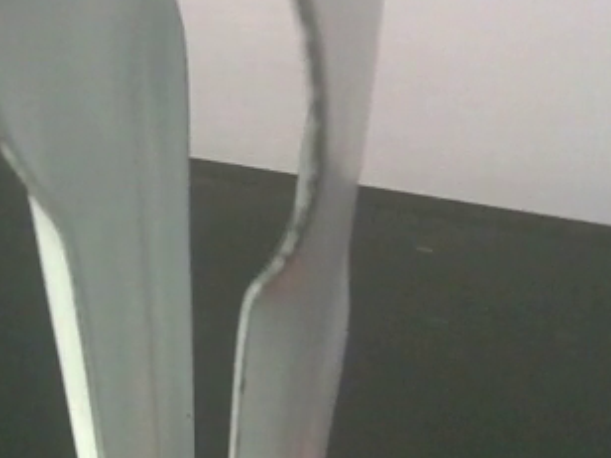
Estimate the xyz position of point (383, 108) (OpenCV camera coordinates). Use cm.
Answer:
(5.2, -8.4, 60.2)

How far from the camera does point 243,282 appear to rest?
57.2 cm

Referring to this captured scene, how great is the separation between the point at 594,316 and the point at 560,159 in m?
0.110

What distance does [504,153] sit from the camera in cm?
58.3

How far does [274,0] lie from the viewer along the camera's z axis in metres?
0.583

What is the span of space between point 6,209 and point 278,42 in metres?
0.267

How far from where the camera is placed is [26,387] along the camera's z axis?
52.7 cm

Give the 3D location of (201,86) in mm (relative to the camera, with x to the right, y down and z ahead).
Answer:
(-82, -112, 663)

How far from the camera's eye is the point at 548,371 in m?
0.482

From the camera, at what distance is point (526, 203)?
60.0cm

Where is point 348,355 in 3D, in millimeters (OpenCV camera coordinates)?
(22, 72, 509)

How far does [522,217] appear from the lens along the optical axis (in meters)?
0.583

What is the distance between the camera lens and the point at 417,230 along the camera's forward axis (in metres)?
0.586

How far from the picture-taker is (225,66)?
638 millimetres
